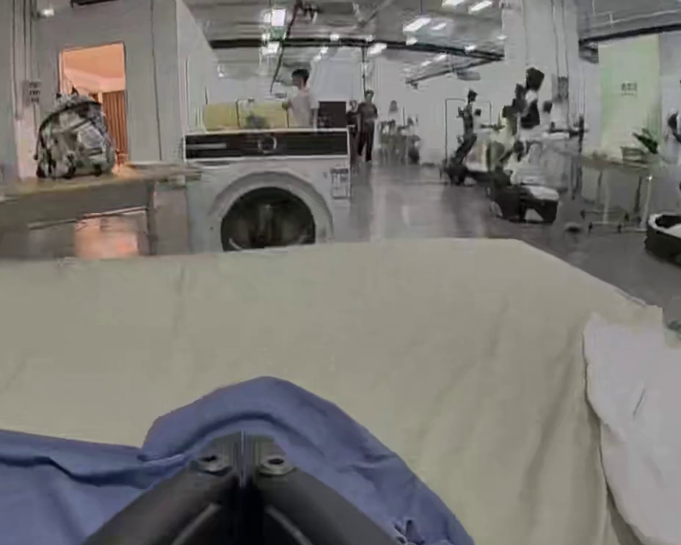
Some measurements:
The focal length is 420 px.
distance from camera to point (x=359, y=65) = 7.36 meters
distance from camera to point (x=73, y=329) = 0.53 meters
distance from camera to point (x=423, y=89) = 7.39 meters
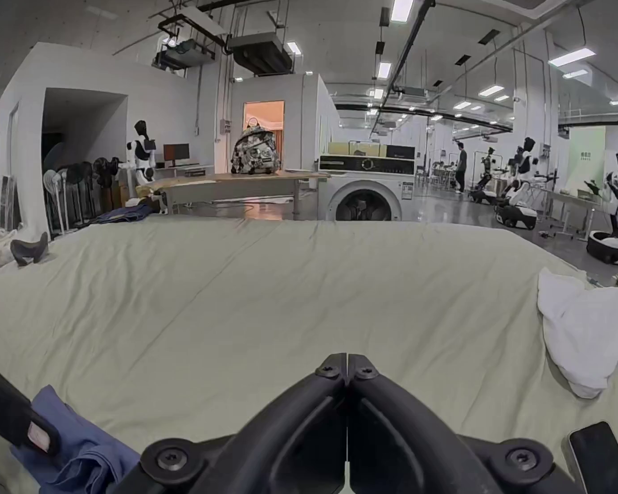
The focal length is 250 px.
distance from camera to point (x=555, y=198) = 2.96 meters
distance from camera to point (x=185, y=103) = 5.29 meters
distance from camera to point (x=157, y=240) = 0.77 meters
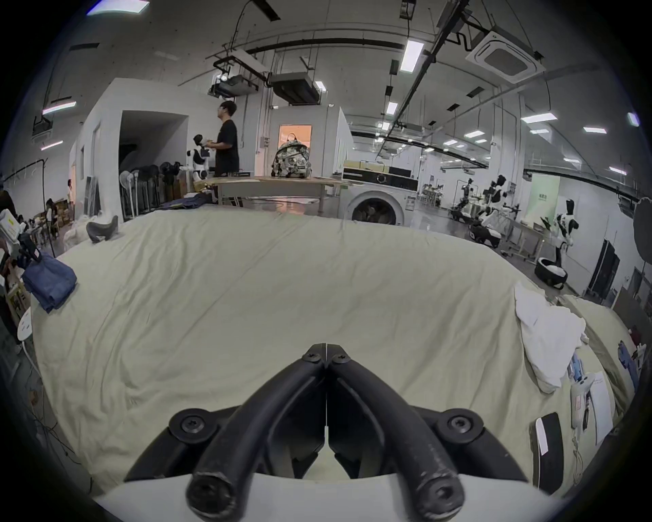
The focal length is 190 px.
distance from camera to point (x=386, y=188) = 1.32 meters
distance from camera to point (x=266, y=362) = 0.23 meters
distance from camera to point (x=474, y=189) = 4.91 meters
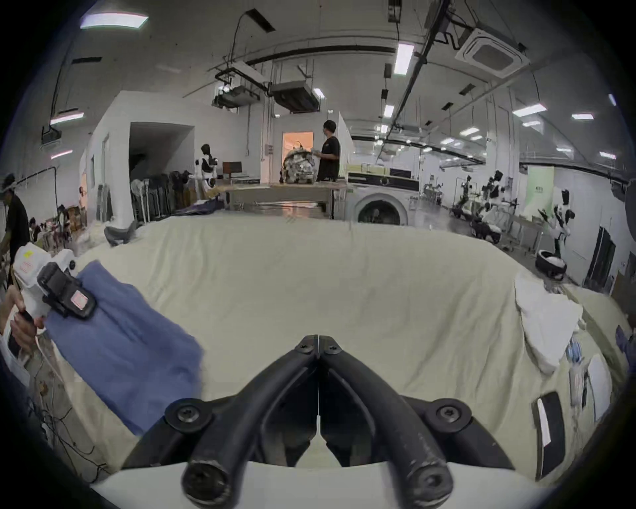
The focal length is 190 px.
distance from camera to point (x=386, y=111) = 5.33 meters
distance from camera to point (x=211, y=207) = 1.07 meters
distance from camera to point (x=192, y=129) = 3.54 meters
